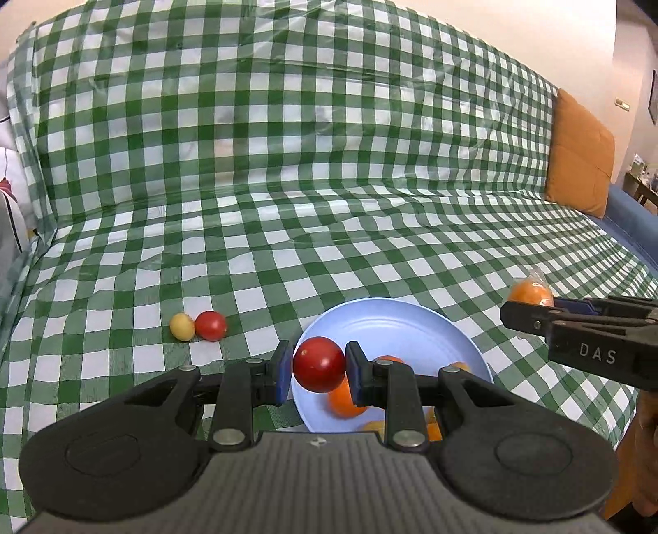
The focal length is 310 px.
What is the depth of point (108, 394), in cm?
21.9
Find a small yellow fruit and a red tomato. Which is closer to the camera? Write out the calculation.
Small yellow fruit: pixel (181, 325), depth: about 28.6 cm
Red tomato: pixel (318, 362), depth: about 13.2 cm
Comparison: 13.2 < 28.6
Closer to the camera: red tomato
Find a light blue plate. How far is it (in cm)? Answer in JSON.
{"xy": [407, 330], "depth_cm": 33.0}
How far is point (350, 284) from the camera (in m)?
0.384
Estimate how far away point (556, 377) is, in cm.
29.3
